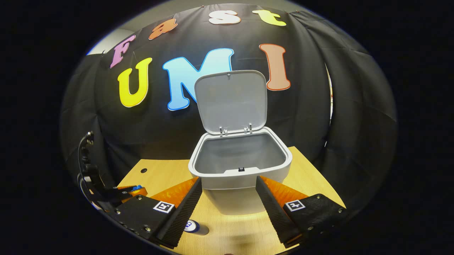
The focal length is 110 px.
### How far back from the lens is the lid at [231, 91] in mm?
265 mm or so.

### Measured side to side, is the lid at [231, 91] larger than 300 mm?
no

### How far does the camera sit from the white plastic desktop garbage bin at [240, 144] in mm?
Approximately 338 mm.

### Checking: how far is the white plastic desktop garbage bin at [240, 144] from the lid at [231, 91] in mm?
Looks like 176 mm.

